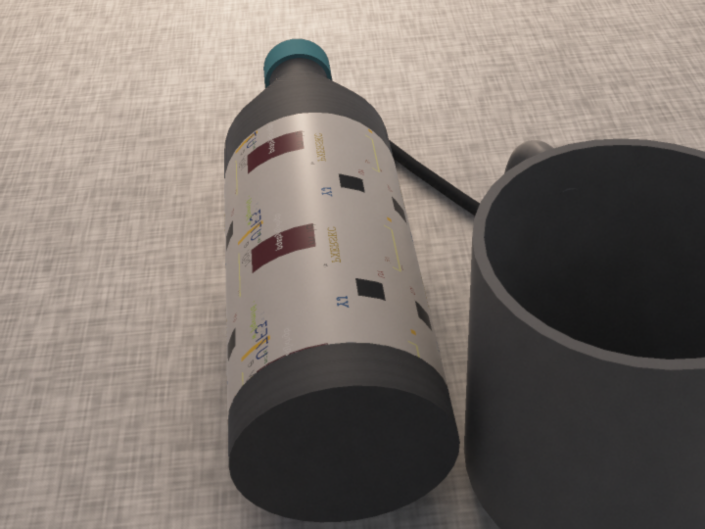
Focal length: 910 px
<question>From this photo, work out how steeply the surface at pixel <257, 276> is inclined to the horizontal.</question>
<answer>around 37 deg</answer>
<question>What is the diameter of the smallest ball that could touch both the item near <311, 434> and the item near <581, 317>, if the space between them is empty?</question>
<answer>around 0.2 inches</answer>
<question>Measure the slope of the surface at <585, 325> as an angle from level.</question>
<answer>around 90 deg</answer>
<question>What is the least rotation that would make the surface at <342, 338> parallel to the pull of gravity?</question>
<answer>around 87 deg</answer>
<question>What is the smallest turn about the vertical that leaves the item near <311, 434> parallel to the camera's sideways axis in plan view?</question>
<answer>around 84 deg</answer>
